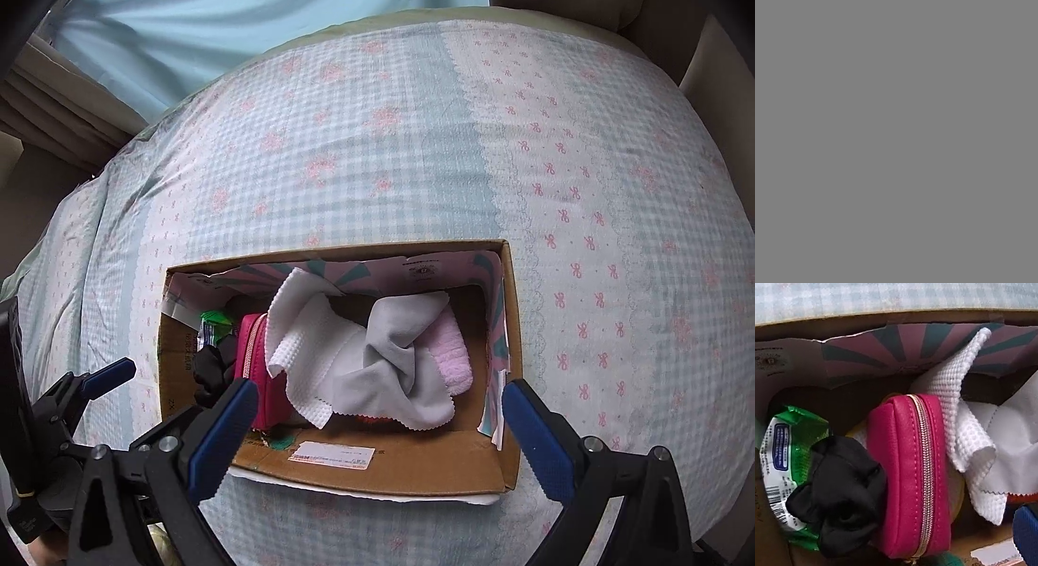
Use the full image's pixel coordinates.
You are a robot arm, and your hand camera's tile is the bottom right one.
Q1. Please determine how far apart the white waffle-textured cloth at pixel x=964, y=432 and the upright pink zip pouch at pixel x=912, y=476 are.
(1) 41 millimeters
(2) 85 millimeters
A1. (1) 41 millimeters

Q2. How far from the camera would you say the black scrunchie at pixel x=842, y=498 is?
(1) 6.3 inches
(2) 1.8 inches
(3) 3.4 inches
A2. (1) 6.3 inches

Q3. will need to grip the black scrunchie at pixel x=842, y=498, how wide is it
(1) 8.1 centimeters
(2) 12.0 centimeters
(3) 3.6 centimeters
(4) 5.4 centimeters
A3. (4) 5.4 centimeters

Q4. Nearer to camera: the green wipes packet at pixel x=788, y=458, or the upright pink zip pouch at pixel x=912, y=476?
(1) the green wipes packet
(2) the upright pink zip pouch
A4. (2) the upright pink zip pouch

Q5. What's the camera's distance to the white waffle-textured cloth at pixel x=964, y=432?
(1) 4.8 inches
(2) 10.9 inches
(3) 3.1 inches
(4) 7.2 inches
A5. (4) 7.2 inches

